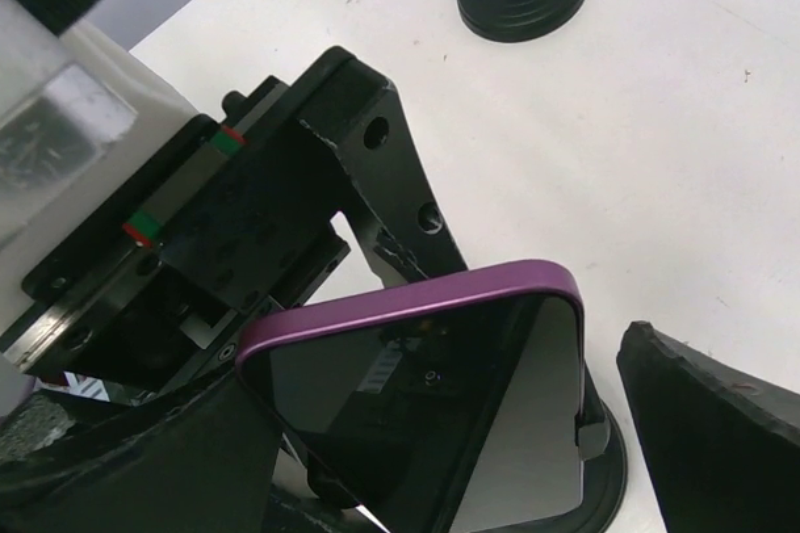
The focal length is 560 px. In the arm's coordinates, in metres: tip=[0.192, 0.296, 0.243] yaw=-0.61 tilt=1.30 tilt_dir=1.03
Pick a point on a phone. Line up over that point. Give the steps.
Phone: at (418, 377)
Going straight down, the gripper lands at: (540, 427)
Offset right in the image ~ 0.001 m
Offset up in the image ~ -0.017 m, after correcting for the viewing angle (in raw pixels, the point is above the landing spot)
Image right, in the arm's axes = (cos(yaw), sin(yaw)) = (cos(-0.61), sin(-0.61)) = (0.820, -0.573)
Image up, in the arm's axes = (-sin(yaw), cos(yaw)) = (0.573, 0.820)
Move = offset right * image right + offset up * image up = 0.001 * (0.820, -0.573) + (-0.017) * (0.573, 0.820) = (-0.009, -0.015) m
New position = tip + move = (0.192, 0.296) + (-0.009, -0.015) = (0.183, 0.281) m
Length of the move = sqrt((-0.009)**2 + (-0.015)**2) = 0.017 m
Lined up already (within 0.02 m)? 0.017 < 0.02, so yes
